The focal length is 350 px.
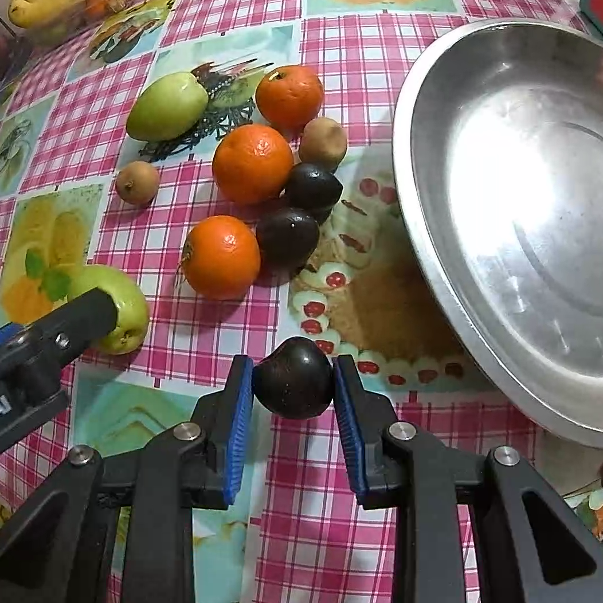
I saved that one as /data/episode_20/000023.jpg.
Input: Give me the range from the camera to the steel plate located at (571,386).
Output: 0.115 metres
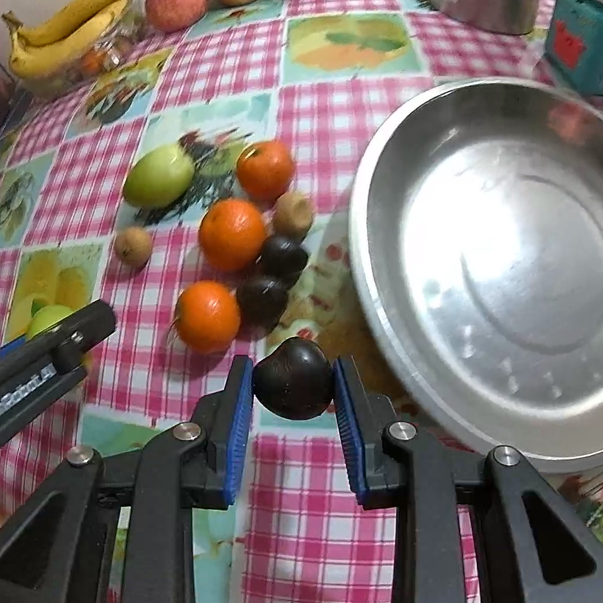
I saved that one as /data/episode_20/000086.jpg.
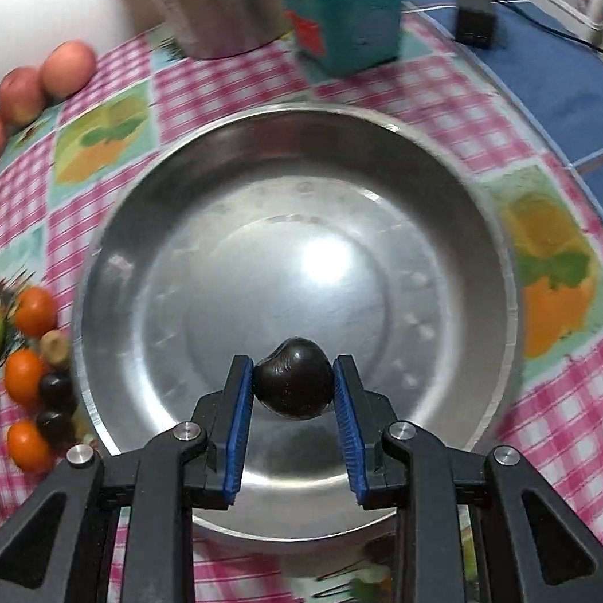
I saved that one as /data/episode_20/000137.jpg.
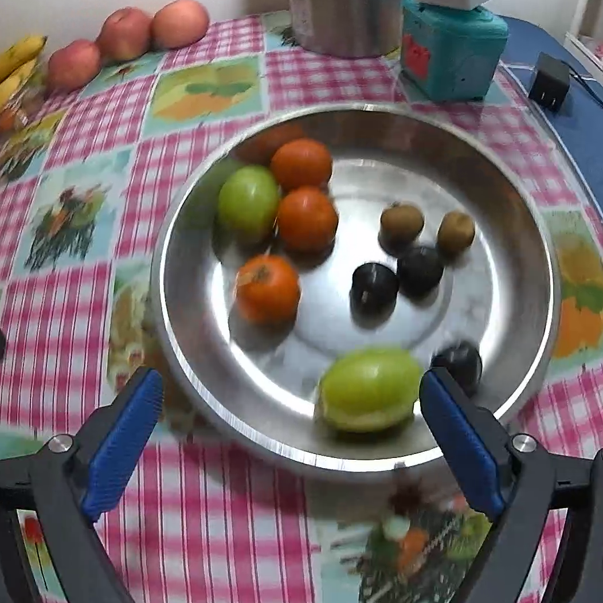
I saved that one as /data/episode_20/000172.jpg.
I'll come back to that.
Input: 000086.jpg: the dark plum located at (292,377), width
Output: 0.027 metres
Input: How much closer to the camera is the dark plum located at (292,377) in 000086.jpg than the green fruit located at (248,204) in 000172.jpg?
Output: 0.092 metres
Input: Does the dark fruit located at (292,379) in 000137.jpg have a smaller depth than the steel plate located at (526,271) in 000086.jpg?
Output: Yep
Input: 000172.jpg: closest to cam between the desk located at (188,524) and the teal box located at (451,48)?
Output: The desk
